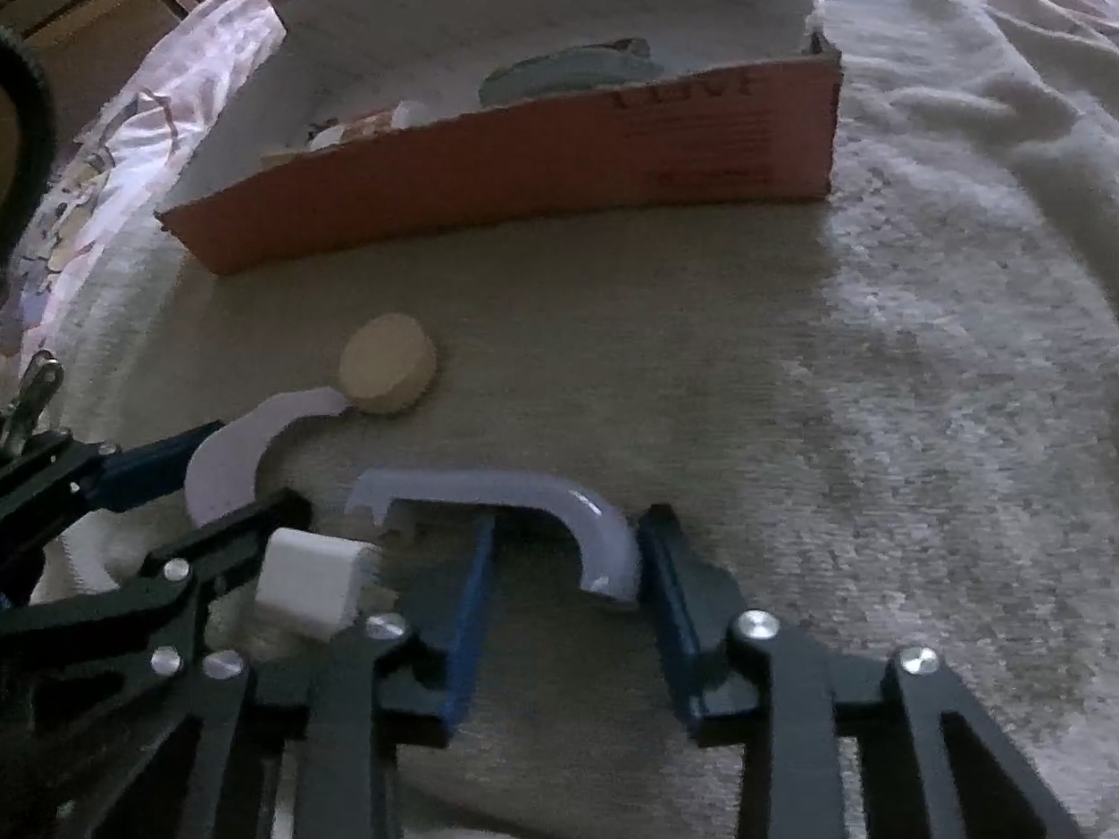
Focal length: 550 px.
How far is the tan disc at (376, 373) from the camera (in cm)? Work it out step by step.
Real size ≈ 2.9 cm
Opposite edges: (347, 396), (426, 335)
Size in pixels = sqrt((426 - 347)^2 + (396 - 335)^2) = 100 px
Depth = focal length * real size / size in pixels = 550 * 2.9 / 100 = 15.9 cm
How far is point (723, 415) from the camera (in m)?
0.131
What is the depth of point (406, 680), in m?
0.071
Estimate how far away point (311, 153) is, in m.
0.158
